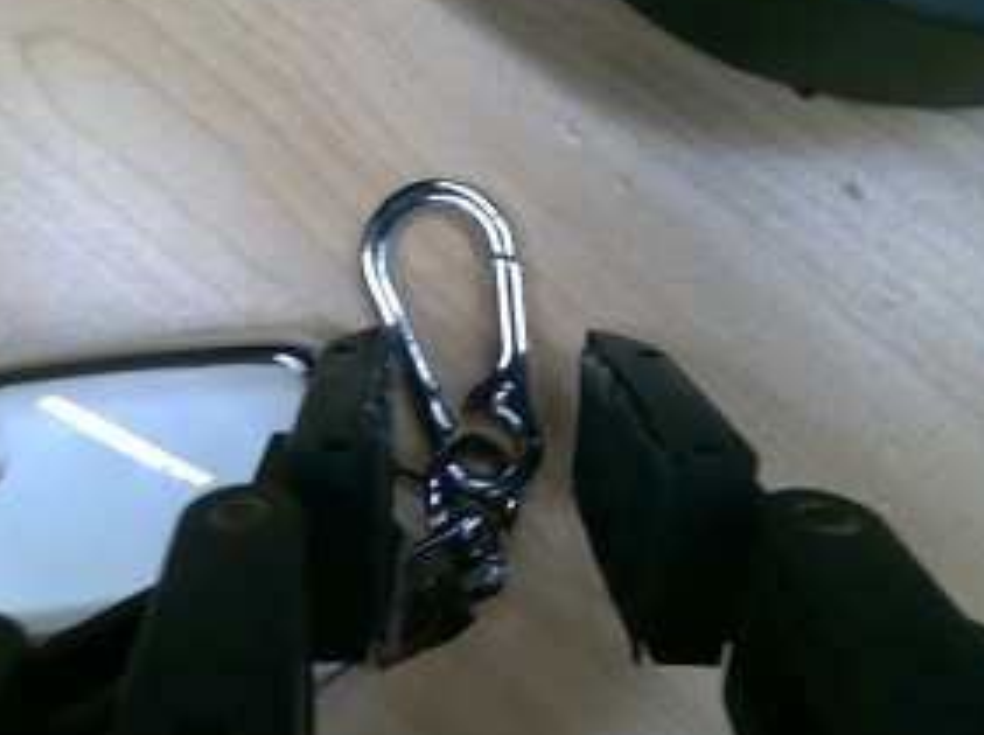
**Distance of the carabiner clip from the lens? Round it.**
About 4 inches.

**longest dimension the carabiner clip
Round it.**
About 2 inches.

